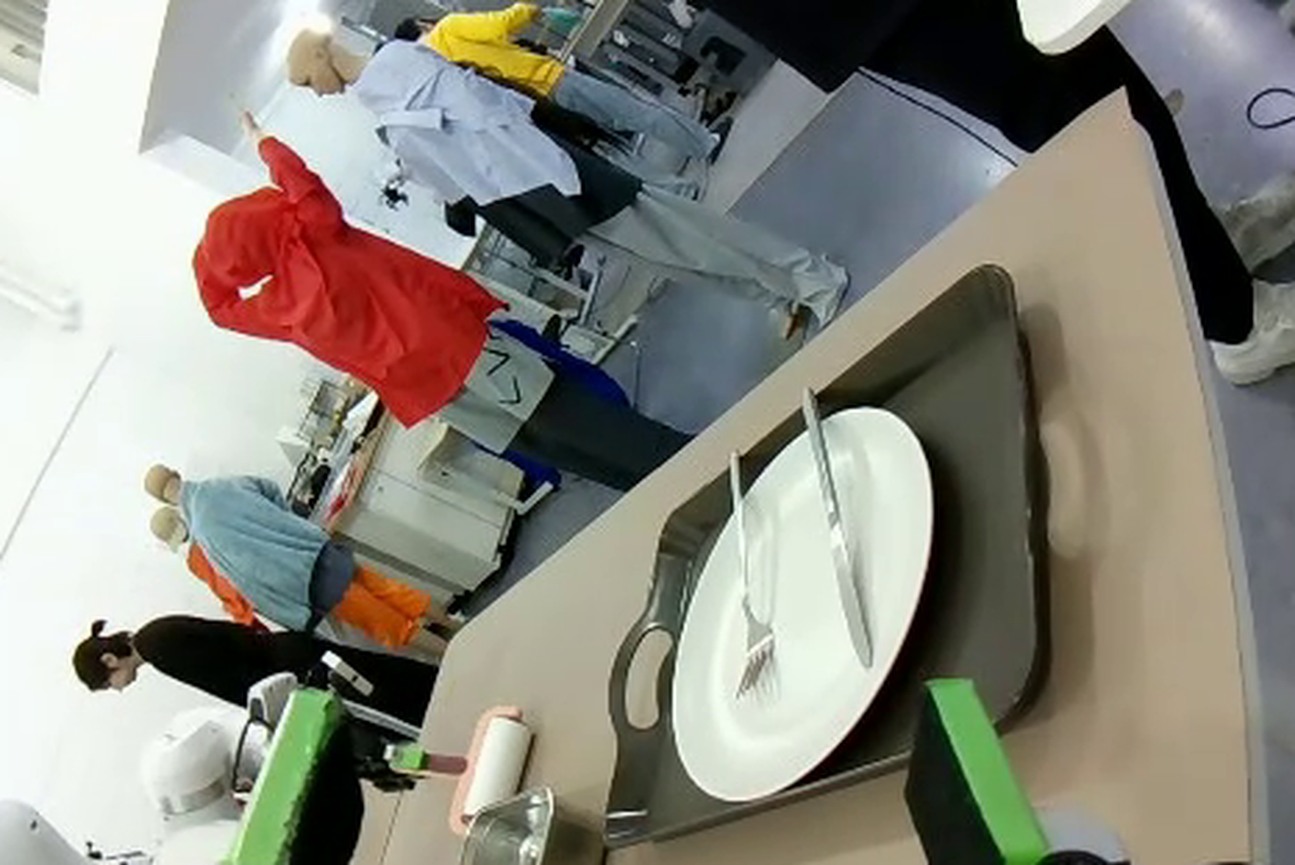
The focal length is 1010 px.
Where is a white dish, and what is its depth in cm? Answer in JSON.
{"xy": [748, 749], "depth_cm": 58.0}
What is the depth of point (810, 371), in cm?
78.7
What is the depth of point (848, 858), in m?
0.49
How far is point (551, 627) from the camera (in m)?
1.06
